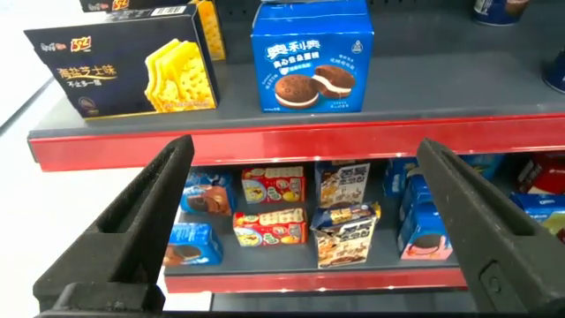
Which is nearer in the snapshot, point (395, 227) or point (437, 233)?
point (437, 233)

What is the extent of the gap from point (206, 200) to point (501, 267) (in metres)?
0.654

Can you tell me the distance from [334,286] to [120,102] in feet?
1.752

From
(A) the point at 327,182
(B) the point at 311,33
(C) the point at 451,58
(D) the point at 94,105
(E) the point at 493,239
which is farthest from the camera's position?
(A) the point at 327,182

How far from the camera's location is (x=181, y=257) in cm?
59.6

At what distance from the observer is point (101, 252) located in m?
0.071

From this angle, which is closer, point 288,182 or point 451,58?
point 451,58

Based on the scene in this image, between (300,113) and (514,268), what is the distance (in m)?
0.260

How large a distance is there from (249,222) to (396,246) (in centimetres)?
32.7

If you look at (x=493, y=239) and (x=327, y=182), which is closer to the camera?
(x=493, y=239)

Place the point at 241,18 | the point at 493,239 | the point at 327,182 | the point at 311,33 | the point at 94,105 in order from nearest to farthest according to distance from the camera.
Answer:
the point at 493,239, the point at 311,33, the point at 94,105, the point at 241,18, the point at 327,182

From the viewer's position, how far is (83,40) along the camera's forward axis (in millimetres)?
271

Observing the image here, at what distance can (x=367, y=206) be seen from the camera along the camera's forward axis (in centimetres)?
52.9

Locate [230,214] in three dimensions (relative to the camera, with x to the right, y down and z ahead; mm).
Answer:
(-129, 126, 701)

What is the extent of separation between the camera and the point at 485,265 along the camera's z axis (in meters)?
0.082

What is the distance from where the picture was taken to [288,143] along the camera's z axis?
0.313 metres

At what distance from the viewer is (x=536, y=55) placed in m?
0.372

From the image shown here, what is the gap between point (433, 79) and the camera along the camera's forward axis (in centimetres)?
34.4

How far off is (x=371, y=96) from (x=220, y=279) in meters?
0.500

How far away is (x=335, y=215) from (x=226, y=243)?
27.3cm

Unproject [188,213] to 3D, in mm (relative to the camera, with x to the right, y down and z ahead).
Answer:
(-237, 126, 713)

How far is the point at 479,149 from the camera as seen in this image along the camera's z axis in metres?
0.312

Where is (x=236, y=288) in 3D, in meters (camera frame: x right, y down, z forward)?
(-0.105, 0.276, 0.628)
